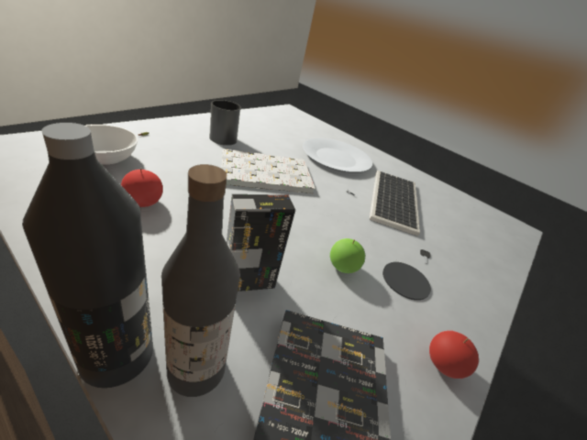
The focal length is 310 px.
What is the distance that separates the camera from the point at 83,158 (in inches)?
9.31

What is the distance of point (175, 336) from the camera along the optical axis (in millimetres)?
319

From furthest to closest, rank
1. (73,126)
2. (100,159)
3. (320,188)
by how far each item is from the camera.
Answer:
(320,188) > (100,159) > (73,126)

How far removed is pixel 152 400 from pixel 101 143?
0.68 meters

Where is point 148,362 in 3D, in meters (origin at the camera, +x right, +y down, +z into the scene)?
(-0.192, 0.188, 0.409)

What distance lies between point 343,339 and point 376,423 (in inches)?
4.60

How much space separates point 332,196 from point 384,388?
0.53 meters

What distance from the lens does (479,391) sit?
48.1 centimetres

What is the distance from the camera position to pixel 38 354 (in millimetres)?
1246

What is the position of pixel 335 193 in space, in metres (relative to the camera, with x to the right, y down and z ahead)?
(0.118, -0.074, 0.881)

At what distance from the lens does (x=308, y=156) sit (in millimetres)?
1047

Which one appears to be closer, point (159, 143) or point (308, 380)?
point (308, 380)

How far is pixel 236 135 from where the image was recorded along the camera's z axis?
98.4cm

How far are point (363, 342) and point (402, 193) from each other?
0.57 meters

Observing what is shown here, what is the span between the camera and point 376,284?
24.51 inches

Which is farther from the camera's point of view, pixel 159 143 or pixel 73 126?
pixel 159 143

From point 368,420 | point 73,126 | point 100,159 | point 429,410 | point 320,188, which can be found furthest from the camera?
point 320,188

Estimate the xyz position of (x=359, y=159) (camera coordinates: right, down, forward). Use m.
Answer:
(0.231, -0.212, 1.094)

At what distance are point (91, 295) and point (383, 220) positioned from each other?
2.187 feet

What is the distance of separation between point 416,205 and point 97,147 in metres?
0.88

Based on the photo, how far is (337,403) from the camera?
1.311ft

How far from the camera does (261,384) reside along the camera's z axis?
1.380ft

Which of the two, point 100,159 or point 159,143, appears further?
point 159,143
